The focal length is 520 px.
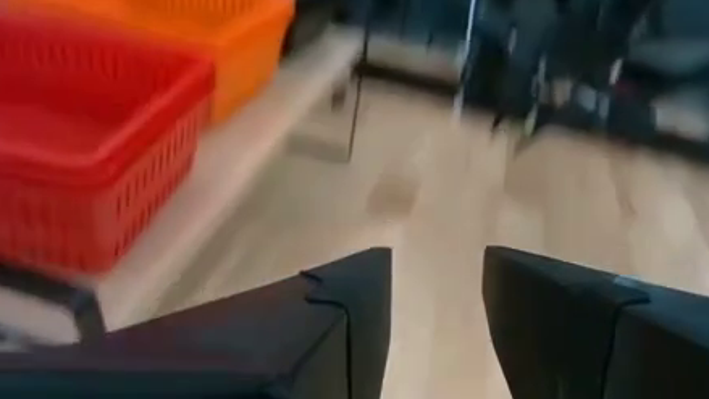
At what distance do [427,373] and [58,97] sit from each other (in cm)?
30.8

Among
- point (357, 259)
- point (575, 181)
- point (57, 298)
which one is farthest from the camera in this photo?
point (575, 181)

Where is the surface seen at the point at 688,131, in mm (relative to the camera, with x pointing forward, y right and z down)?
(718, 482, -98)

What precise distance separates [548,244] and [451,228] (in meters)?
0.102

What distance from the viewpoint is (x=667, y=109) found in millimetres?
763

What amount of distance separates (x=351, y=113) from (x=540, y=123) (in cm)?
26.7

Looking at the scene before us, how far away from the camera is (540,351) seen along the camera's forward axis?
77 mm

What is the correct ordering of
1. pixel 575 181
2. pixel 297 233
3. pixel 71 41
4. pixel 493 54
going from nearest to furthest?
pixel 71 41, pixel 297 233, pixel 575 181, pixel 493 54

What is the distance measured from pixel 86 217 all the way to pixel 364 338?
0.182 m

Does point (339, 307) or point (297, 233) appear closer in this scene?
point (339, 307)

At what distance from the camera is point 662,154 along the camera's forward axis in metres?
0.706

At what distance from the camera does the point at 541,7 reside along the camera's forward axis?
67.3 cm

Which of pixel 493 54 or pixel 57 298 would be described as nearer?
pixel 57 298

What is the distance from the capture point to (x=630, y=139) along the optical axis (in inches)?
28.19

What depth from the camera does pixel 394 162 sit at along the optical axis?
24.18 inches

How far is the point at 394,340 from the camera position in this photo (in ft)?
1.368

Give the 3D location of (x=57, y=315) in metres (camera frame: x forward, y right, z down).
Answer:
(0.215, -0.118, 0.046)

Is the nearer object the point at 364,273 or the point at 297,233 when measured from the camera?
the point at 364,273

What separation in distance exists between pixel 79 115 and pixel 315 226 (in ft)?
0.793

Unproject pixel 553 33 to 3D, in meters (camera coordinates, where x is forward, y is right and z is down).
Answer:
(0.686, 0.270, -0.226)

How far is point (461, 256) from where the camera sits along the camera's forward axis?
19.71 inches

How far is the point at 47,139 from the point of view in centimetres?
30.8

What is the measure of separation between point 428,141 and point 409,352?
322 mm
